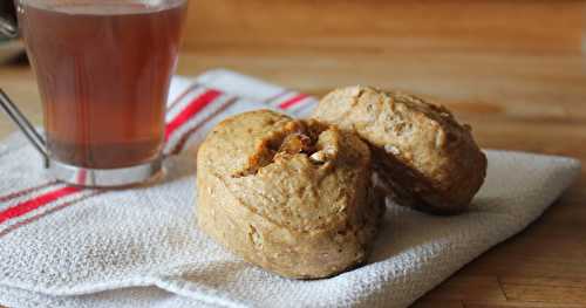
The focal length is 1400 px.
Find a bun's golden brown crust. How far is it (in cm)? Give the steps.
Position in the image: (288, 194)
Edges: (199, 150), (373, 237)
Span in pixels = √((373 − 199)² + (237 − 150)²) = 195 px
Real span ≈ 7.6 cm
Distance from the camera = focal length × real span ÷ span in pixels = 1400 × 7.6 ÷ 195 = 54.6 cm
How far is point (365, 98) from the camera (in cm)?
58.5
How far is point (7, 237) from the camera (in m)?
0.581
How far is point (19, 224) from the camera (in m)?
0.595
